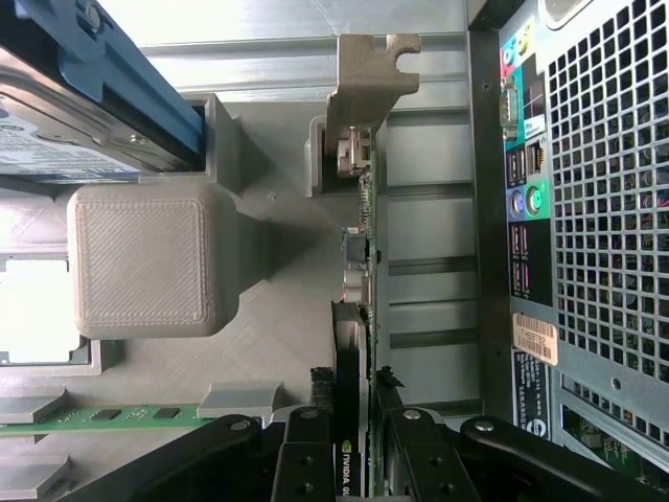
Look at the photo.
<question>Tell me how far into the scene the orange sticker at pixel (535,339) sits, measured from the camera. Report lengths in cm. Use a full sentence.</question>
<answer>Seen from the camera, the orange sticker at pixel (535,339) lies at a depth of 18.4 cm.</answer>
<question>checking depth order, the gpu at pixel (352,366) or the surface at (118,447) nearer the camera? Use a full sentence.</question>
<answer>Checking the gpu at pixel (352,366) against the surface at (118,447), the one with less depth is the gpu at pixel (352,366).</answer>
<question>Guess how far the surface at (69,188) is from the lens. Report lengths in cm. Use a full sentence.</question>
<answer>The camera is separated from the surface at (69,188) by 20.7 cm.</answer>
<question>Estimate the camera's range to the surface at (314,90). Report lengths in cm. Use a full sentence.</question>
<answer>Measured from the camera, the surface at (314,90) is 21.8 cm away.</answer>
<question>How far is the gpu at pixel (352,366) to the surface at (457,139) in cm? Use a full sentence.</question>
<answer>Between the gpu at pixel (352,366) and the surface at (457,139), the distance is 14.4 cm.</answer>
<question>How far off is the surface at (382,213) from the surface at (118,447) in cm? Use a full sentence.</question>
<answer>The estimated distance from the surface at (382,213) to the surface at (118,447) is 18.5 cm.</answer>
<question>How far into the scene is the surface at (251,328), counting from the camera in cm? Use a full sentence.</question>
<answer>Looking through the camera, the surface at (251,328) is about 21.5 cm away.</answer>
<question>Please report the distance between the lens and the surface at (382,213). Report lengths in cm. Use a full sentence.</question>
<answer>The distance between the camera and the surface at (382,213) comes out to 21.8 cm.</answer>
